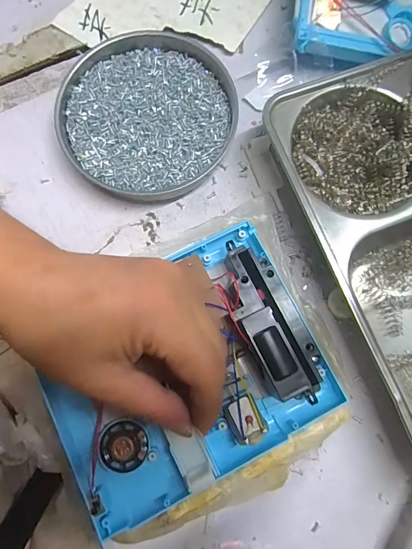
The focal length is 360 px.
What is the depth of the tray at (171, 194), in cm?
28.9
